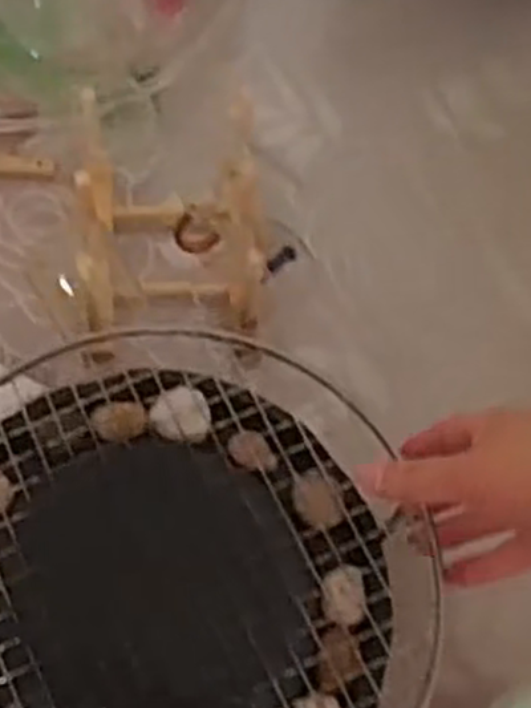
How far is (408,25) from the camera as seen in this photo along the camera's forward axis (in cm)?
77.4

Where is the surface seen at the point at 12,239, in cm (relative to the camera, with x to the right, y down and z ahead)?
(-16.5, -7.4, 67.4)

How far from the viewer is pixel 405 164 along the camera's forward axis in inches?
28.57

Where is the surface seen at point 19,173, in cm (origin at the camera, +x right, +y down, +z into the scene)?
(-16.6, -12.0, 69.9)

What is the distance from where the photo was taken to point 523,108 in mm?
751

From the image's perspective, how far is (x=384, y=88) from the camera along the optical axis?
0.754m

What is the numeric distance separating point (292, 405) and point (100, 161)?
0.200 metres

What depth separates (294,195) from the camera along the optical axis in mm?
702

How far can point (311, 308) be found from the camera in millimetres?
666

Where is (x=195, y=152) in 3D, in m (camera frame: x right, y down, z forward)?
(-0.048, -0.133, 0.704)

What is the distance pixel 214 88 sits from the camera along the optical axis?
0.694 metres

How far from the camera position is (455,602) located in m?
0.620

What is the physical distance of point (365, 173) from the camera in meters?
0.719
